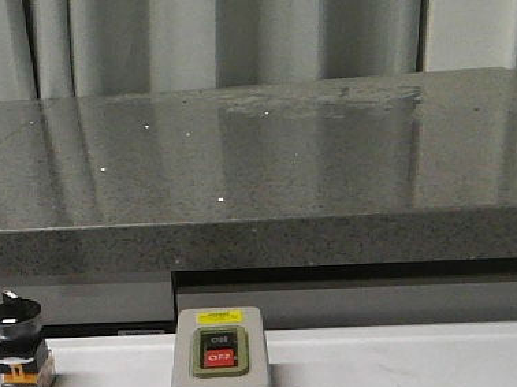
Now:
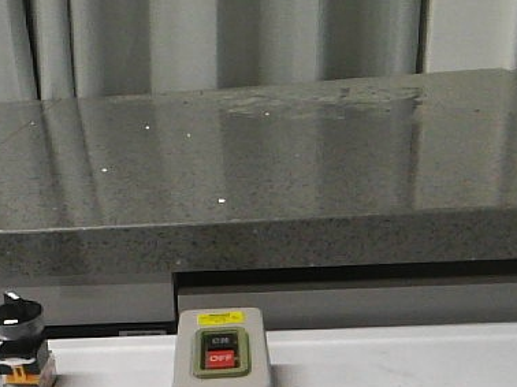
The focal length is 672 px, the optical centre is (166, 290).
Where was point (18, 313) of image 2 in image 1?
[17, 313]
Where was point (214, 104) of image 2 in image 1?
[213, 103]
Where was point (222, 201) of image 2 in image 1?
[221, 200]
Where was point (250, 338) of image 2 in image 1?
[250, 337]
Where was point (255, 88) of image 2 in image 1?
[254, 87]
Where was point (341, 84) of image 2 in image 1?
[340, 83]
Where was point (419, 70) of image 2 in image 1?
[418, 69]
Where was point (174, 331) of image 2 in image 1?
[173, 330]
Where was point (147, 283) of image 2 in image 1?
[146, 282]
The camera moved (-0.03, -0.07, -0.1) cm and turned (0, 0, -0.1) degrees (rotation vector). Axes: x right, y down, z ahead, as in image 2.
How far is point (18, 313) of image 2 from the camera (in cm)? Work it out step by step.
In image 1: (17, 313)
Lens distortion: small
Corrected for the turn = (17, 313) rotated by (0, 0, 0.1) degrees = (17, 313)
Shift in x = 17 - 18 = -1 px, too small to triangulate
Estimated depth: about 44.3 cm
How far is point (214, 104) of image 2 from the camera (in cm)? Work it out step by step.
In image 1: (213, 103)
Lens distortion: small
Corrected for the turn = (213, 103) rotated by (0, 0, 0.1) degrees = (213, 103)
Shift in x = 213 - 214 = -1 px, too small to triangulate
Estimated depth: about 92.0 cm
